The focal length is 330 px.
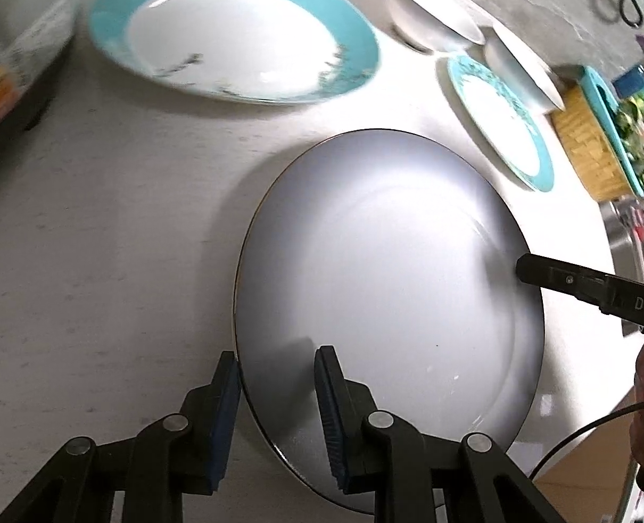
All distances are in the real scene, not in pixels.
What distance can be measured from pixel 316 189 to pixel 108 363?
0.108 meters

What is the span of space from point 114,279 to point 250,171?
7.7 cm

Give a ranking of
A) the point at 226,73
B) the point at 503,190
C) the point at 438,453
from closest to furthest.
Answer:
the point at 438,453, the point at 226,73, the point at 503,190

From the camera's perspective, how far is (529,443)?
179 mm

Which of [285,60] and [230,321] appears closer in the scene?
[230,321]

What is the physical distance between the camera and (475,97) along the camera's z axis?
26.3cm

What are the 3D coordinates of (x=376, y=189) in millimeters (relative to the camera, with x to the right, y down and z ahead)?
(27, -35, 156)

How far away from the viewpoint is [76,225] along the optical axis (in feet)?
0.339

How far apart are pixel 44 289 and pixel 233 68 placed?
0.491 ft

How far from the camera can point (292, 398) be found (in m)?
0.117

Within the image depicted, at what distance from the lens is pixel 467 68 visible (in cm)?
28.1

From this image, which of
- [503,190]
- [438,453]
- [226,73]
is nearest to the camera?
[438,453]

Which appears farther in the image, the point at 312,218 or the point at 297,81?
the point at 297,81

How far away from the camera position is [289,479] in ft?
0.380

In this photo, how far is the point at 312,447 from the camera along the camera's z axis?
0.113m

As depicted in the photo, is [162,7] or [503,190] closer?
[162,7]

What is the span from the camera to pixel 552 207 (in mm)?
286

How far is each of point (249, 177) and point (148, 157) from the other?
4.7cm

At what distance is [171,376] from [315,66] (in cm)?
19.3

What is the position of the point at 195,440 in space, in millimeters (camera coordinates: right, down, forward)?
(-28, 42, 64)

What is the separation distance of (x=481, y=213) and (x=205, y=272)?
0.166 m

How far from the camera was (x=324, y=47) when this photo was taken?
0.195m

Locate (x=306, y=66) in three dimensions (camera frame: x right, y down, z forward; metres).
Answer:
(-0.006, -0.124, 0.183)
